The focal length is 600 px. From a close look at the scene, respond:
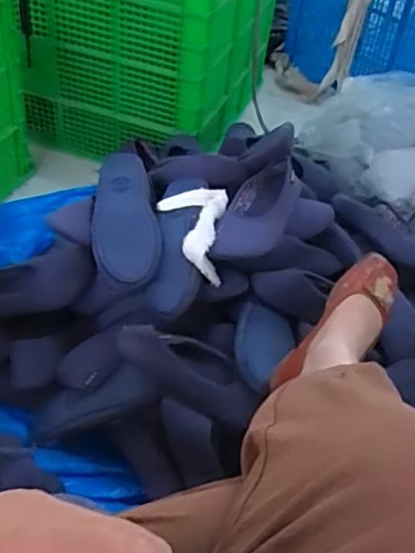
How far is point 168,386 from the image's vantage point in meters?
0.880

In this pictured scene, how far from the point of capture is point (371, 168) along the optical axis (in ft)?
4.650

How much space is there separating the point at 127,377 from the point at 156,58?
0.752 metres

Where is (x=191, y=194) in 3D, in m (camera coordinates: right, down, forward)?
(-0.026, -0.132, 0.958)

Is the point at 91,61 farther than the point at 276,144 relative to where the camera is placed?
Yes

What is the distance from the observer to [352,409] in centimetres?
41.5

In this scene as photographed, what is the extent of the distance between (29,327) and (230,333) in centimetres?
33.1

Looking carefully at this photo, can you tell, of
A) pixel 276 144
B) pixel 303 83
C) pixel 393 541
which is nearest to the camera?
pixel 393 541

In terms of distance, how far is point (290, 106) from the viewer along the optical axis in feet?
6.165

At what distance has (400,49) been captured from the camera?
1.780 m

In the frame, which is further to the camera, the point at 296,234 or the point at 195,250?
the point at 296,234

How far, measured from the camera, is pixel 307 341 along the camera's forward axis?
2.589ft

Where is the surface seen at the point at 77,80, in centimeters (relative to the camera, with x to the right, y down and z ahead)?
(-31.4, -47.4, 143.1)

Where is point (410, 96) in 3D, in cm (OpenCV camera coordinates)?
(52.6, -46.7, 152.0)

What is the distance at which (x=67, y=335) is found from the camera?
3.246 ft

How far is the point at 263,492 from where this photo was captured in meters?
0.396

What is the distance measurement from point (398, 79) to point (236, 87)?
45.5 centimetres

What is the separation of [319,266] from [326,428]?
0.647 meters

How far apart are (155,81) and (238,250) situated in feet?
2.098

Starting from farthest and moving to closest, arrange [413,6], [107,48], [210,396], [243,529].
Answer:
[413,6]
[107,48]
[210,396]
[243,529]

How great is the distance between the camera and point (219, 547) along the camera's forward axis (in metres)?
0.389

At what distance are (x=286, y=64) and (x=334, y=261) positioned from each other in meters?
1.185
